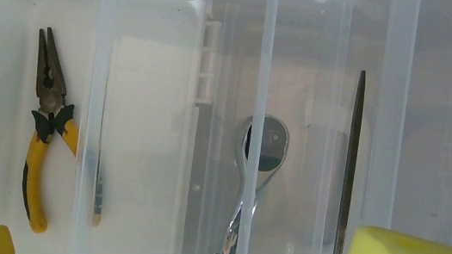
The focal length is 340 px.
(1) Moving the center of a region of interest from the screwdriver at pixel (346, 191) over to the red-black ratchet at pixel (260, 152), is the horizontal move to the right or left?
A. right B. left
Solution: B
(2) If a tool sweeps the screwdriver at pixel (346, 191) rightward in the camera image, does the screwdriver at pixel (346, 191) get closer to the red-black ratchet at pixel (260, 152)?
A. yes B. no
Solution: B
(3) Moving your eyes upward from the bottom of the picture, which do you hit first: the screwdriver at pixel (346, 191) or the red-black ratchet at pixel (260, 152)?
A. the screwdriver B. the red-black ratchet
Solution: A
